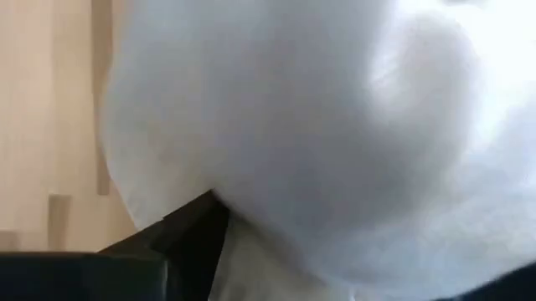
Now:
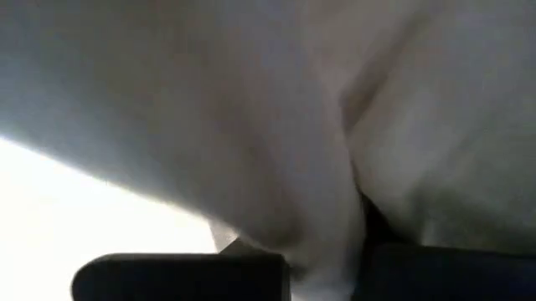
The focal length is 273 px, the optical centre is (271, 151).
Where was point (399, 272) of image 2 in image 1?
on the gripper
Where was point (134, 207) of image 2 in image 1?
out of view
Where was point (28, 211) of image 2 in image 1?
out of view
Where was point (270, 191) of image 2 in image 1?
moved
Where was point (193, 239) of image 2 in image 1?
out of view
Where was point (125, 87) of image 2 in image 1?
out of view
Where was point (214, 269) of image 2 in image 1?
on the gripper
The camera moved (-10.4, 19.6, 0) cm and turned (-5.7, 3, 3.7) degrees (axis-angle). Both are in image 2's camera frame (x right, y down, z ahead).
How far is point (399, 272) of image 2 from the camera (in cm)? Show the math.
Match in image 1: it moves with the camera, so can't triangulate
Estimated depth ~ 4.3 cm
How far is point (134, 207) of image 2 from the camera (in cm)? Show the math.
Match in image 1: out of view, so can't triangulate
Estimated depth ~ 19.6 cm
